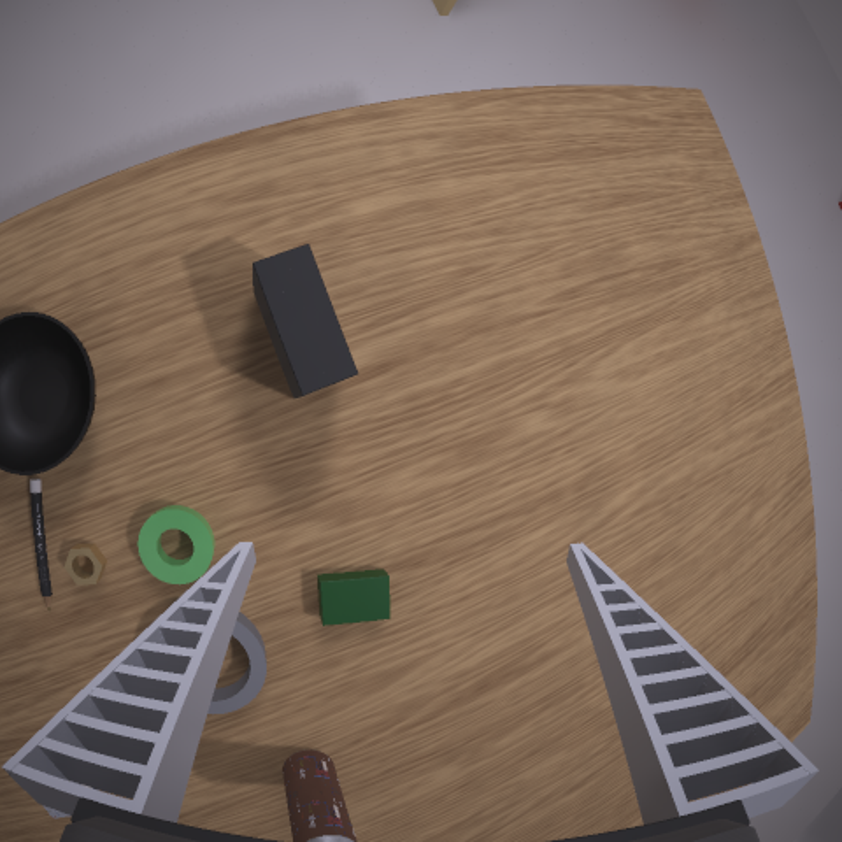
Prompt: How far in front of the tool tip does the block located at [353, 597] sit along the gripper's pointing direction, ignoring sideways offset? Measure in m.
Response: 0.214 m

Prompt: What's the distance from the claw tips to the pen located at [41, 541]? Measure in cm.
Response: 39.2 cm

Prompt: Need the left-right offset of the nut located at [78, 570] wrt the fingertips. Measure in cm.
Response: left: 28.8 cm

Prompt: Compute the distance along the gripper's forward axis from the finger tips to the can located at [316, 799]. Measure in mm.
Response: 80 mm

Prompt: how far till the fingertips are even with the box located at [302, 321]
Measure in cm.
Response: 22.8 cm

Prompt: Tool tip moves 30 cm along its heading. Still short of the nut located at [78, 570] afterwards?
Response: no

